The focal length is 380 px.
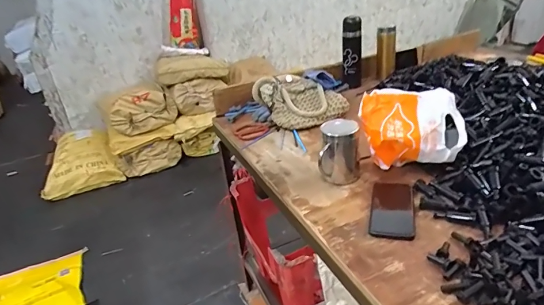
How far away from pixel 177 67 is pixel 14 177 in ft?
4.19

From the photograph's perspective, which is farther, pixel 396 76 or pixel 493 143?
pixel 396 76

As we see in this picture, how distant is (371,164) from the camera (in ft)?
2.75

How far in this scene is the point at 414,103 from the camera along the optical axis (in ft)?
2.53

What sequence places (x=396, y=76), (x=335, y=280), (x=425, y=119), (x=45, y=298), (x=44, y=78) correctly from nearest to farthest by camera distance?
(x=425, y=119) < (x=335, y=280) < (x=396, y=76) < (x=45, y=298) < (x=44, y=78)

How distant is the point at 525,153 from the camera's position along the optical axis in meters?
0.71

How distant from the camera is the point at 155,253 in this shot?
1.71m

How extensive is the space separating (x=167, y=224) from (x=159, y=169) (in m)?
0.47

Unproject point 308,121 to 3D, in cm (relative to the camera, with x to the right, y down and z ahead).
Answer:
(9.8, -8.4, 102.0)

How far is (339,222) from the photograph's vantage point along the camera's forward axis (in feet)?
2.23

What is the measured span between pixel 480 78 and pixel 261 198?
74.9cm

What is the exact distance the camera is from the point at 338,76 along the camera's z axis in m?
1.25

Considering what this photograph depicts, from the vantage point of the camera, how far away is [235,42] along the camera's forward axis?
2.48 meters

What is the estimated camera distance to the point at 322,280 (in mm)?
889

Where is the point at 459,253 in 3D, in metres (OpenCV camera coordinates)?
(0.290, 0.157, 0.584)

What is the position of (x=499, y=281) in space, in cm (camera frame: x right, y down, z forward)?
(30.9, 17.5, 51.0)

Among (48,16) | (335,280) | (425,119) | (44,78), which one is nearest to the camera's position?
(425,119)

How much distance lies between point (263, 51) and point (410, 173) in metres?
1.96

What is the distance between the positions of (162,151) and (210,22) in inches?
33.52

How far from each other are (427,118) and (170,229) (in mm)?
1448

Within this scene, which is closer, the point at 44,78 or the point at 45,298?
the point at 45,298

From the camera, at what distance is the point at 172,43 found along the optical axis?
7.834 ft

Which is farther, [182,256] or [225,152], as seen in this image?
[182,256]
